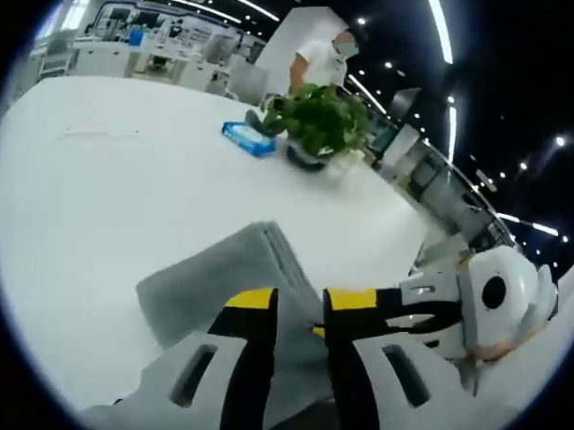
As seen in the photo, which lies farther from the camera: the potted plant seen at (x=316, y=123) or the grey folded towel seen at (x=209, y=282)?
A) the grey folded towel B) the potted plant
B
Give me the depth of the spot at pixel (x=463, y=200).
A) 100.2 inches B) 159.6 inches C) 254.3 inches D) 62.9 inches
B
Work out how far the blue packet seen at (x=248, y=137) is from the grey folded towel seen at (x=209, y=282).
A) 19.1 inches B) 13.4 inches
A
